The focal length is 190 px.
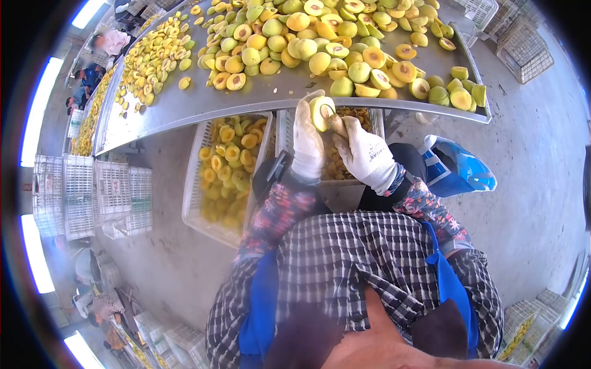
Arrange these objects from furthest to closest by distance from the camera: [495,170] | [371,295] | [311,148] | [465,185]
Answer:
[495,170] > [465,185] > [311,148] > [371,295]

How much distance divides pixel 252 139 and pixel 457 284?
714 mm

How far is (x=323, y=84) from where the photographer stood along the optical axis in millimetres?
431

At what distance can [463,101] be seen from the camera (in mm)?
313

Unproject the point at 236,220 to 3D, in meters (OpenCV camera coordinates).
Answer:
(-0.322, 0.139, 0.755)

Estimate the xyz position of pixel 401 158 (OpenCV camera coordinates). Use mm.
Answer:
(239, -80, 460)

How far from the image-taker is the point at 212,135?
2.378 feet

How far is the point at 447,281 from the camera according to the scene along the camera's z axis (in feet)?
0.561

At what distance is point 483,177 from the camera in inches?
19.20

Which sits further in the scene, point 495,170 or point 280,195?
point 495,170

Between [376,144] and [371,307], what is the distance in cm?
24.5

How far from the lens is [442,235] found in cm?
29.3

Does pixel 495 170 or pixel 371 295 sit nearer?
pixel 371 295

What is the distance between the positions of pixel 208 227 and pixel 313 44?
29.93 inches

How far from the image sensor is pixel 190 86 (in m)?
0.524

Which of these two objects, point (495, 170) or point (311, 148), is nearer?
point (311, 148)

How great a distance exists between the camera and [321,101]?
0.920ft

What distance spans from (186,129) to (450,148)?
59.84 inches

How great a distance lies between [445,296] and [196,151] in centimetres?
87.2

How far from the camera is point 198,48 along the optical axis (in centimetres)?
52.2

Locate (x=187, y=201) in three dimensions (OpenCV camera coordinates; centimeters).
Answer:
(-54.9, 6.0, 70.2)

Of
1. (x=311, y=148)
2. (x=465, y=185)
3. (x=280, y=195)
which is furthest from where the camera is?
(x=465, y=185)

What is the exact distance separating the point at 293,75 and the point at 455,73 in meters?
0.466
